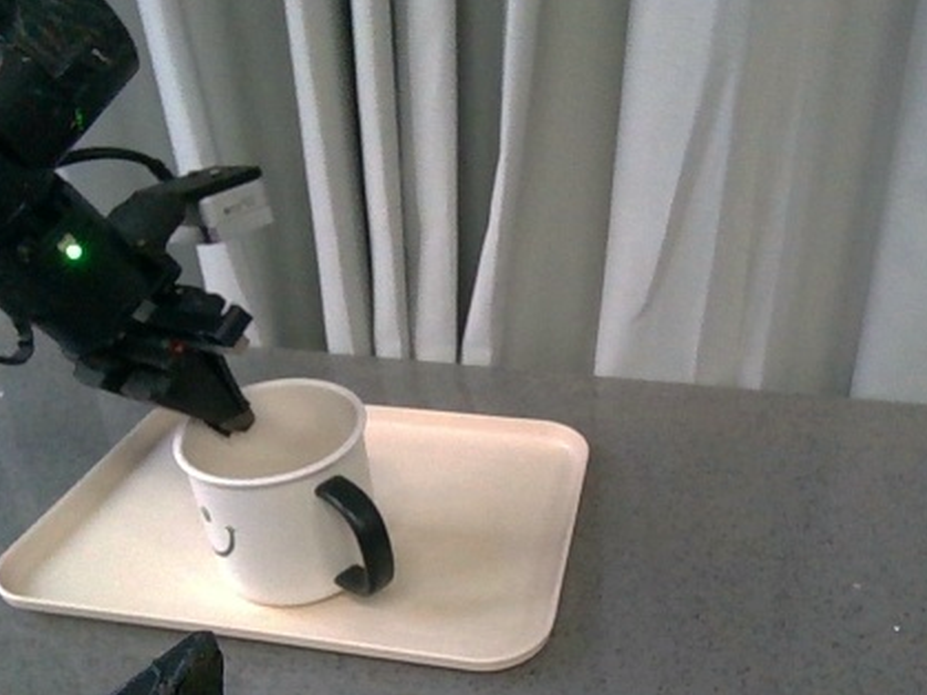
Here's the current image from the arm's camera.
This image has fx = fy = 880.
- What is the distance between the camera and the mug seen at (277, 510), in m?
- about 0.419 m
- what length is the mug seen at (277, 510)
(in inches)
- about 4.8 in
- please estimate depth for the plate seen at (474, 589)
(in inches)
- about 18.6 in
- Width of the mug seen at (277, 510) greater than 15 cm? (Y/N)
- N
